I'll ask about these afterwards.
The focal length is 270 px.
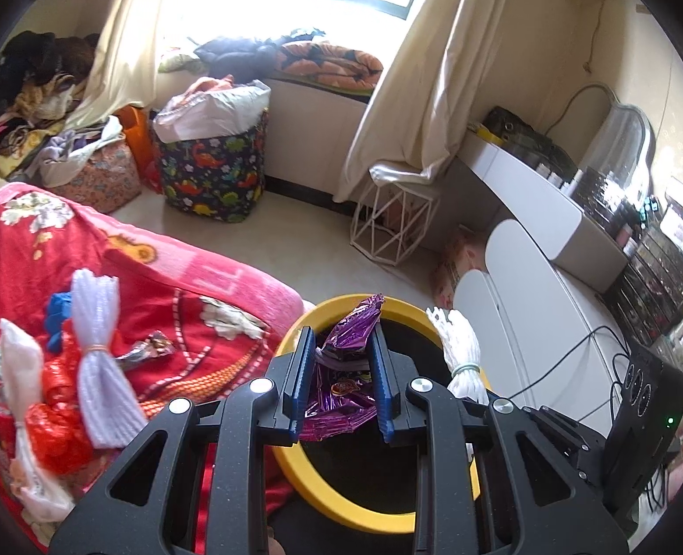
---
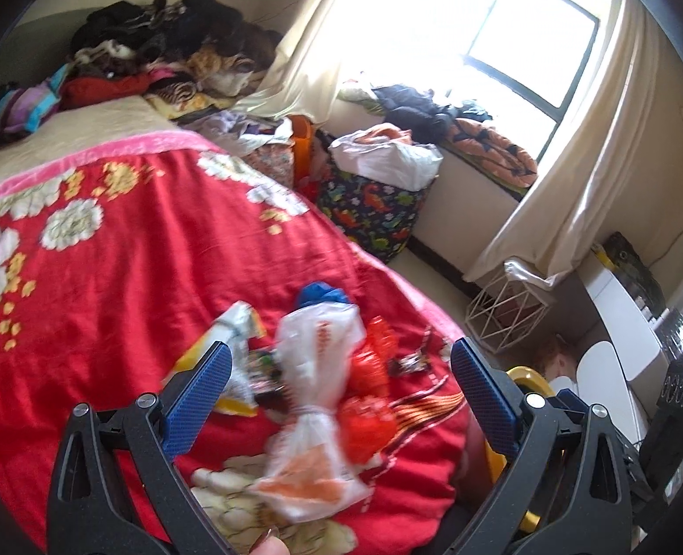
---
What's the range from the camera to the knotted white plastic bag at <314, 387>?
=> ~184 millimeters
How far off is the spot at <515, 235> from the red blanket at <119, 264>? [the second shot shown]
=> ~1411 millimeters
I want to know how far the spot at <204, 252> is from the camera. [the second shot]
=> ~287 millimeters
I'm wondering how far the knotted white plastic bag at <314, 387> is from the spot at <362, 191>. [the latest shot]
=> ~1050 millimeters
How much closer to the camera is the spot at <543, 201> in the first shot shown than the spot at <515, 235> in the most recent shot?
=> 588 millimeters
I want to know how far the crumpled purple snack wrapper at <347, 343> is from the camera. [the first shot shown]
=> ~115 millimeters
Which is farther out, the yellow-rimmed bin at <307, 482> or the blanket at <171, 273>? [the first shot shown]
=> The blanket
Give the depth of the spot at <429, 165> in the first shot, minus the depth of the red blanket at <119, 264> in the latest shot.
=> 795 millimeters
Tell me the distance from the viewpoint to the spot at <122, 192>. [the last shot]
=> ~300 millimeters
